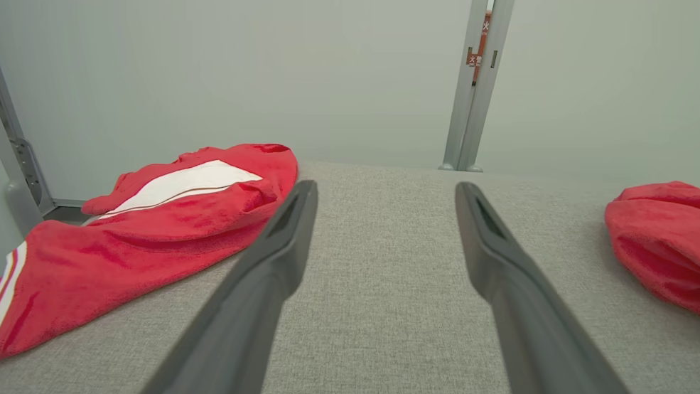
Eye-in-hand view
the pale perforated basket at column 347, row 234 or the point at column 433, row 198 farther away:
No pale perforated basket in view
